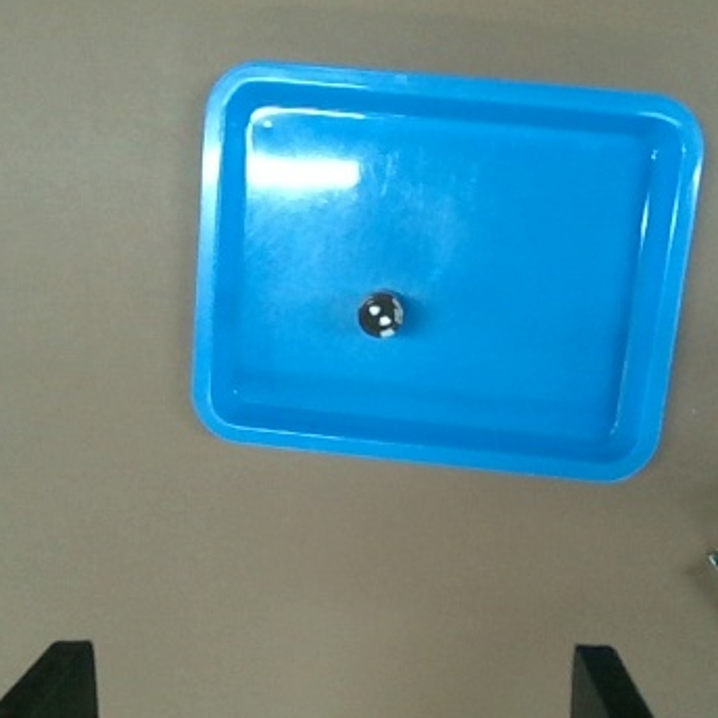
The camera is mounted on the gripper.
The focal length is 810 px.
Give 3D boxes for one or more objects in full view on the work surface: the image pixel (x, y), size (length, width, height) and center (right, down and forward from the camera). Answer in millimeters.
- blue plastic tray: [462, 272]; [329, 261, 35]; [55, -58, 568] mm

